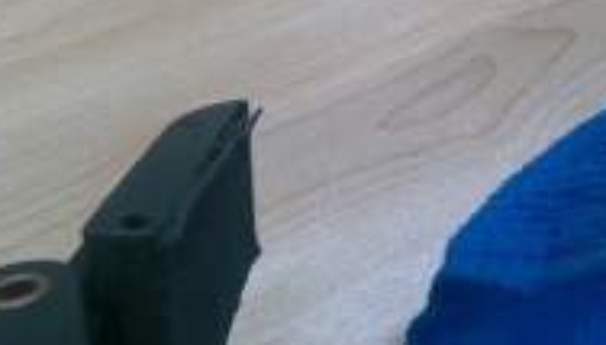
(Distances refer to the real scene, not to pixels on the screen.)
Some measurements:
From point (153, 327) to point (188, 243) it is 0.9 cm.
From the viewpoint of this photo, point (365, 91) is 17.4 cm away.
Relative to the camera, point (101, 185) sits at a depth of 16.4 cm.
Point (188, 243) lies at roughly 7.9 cm from the camera.
Subtracting the depth of point (69, 272) from that of point (288, 46) gives 10.4 cm.
